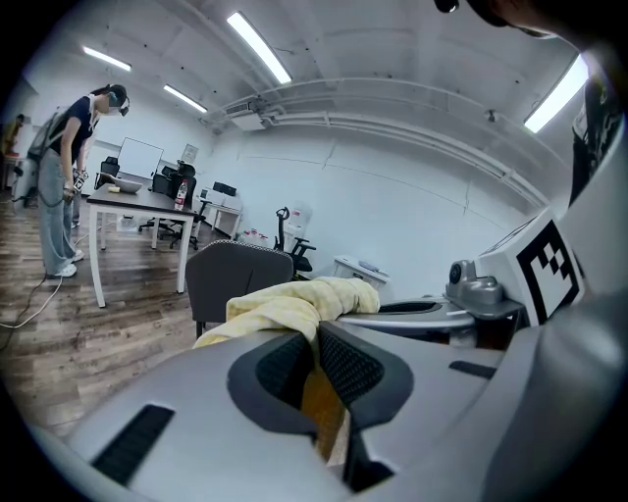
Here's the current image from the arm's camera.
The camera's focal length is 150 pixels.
(1) Camera-wise, the surface at (184, 328) or the surface at (219, 219), which is closer? Answer in a sentence.
Solution: In the comparison between the surface at (184, 328) and the surface at (219, 219), the closer to the camera is the surface at (184, 328).
(2) How much distance separates the camera from the surface at (186, 247)? Answer in a sentence.
Solution: The depth of the surface at (186, 247) is 3.3 feet.
(3) How far is the surface at (416, 290) from me, looking through this camera? Answer in a sentence.
Solution: Along the camera's viewing axis, the surface at (416, 290) is 6.3 feet out.
